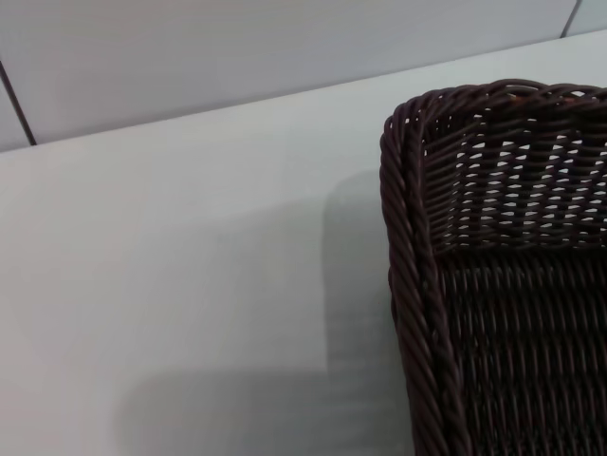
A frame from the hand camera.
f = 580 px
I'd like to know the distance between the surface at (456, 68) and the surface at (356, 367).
30.0cm
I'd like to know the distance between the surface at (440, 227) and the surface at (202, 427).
19.5cm
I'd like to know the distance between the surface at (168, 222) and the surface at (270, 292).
9.4cm
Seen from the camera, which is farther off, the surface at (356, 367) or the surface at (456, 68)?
the surface at (456, 68)
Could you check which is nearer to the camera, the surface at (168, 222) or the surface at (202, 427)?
the surface at (202, 427)
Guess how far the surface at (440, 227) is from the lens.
38.4cm
